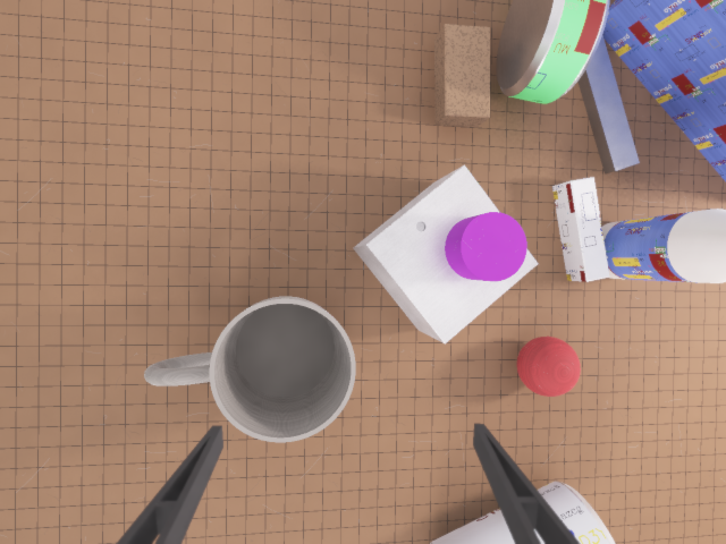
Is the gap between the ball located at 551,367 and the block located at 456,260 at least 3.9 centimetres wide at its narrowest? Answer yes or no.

yes

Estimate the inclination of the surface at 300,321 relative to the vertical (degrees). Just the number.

90

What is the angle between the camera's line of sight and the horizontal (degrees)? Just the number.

81

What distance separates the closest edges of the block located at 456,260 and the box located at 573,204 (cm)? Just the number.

5.5

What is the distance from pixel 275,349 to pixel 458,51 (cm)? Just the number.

24.2

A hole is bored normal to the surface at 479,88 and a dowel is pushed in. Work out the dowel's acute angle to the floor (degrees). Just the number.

90

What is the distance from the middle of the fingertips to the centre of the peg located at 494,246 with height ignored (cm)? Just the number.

11.0

